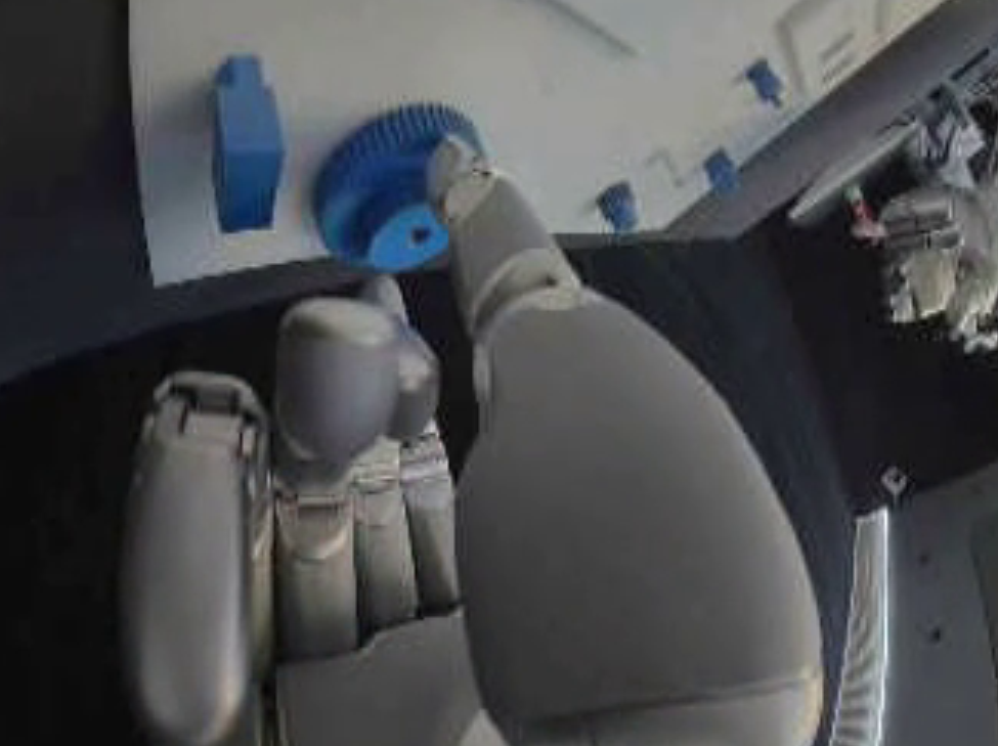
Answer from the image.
the small blue block length estimate - 3.2 cm
range to the small blue block - 6.5 cm
